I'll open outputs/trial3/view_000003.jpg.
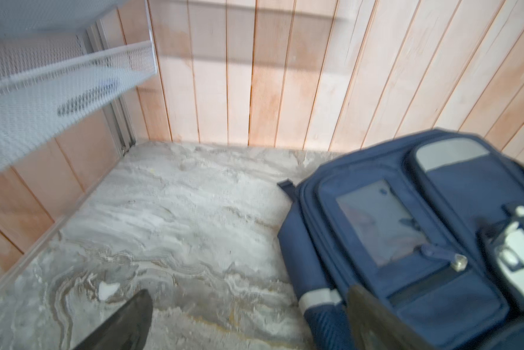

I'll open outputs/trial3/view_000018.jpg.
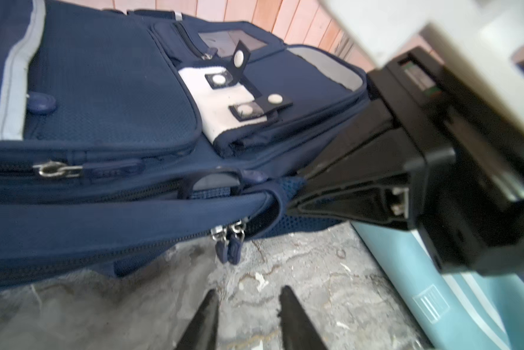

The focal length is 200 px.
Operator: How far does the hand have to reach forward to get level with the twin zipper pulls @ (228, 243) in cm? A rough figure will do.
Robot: 3 centimetres.
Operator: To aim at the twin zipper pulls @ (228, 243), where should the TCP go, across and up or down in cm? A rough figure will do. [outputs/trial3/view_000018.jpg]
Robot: Left: 1 centimetre, up: 0 centimetres.
